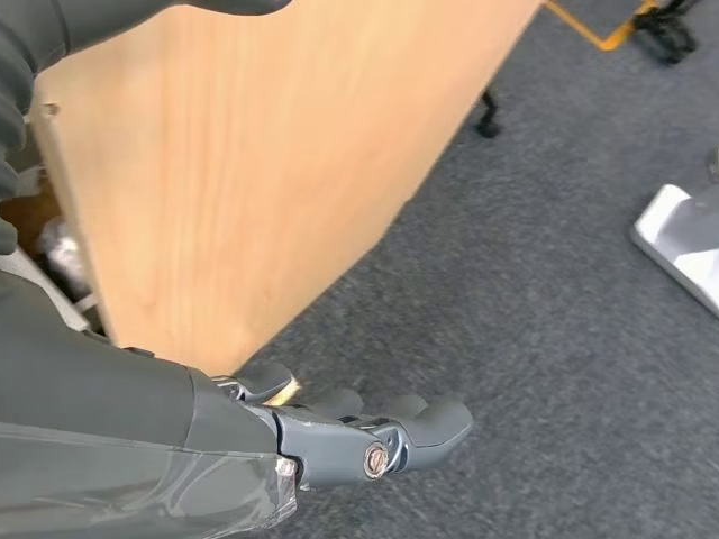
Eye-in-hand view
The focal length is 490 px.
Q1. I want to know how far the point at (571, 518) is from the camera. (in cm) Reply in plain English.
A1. The point at (571, 518) appears at a camera distance of 83.6 centimetres.

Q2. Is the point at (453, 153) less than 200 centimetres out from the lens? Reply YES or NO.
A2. YES

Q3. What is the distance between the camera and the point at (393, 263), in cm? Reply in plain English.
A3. The range from the camera to the point at (393, 263) is 94.6 centimetres.

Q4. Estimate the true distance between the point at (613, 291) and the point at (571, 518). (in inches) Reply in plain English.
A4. Between the point at (613, 291) and the point at (571, 518), the distance is 19.5 inches.

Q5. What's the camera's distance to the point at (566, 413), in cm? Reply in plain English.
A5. The point at (566, 413) sits 91.8 centimetres from the camera.

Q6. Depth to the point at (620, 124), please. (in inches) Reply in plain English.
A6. The distance from the camera to the point at (620, 124) is 54.3 inches.

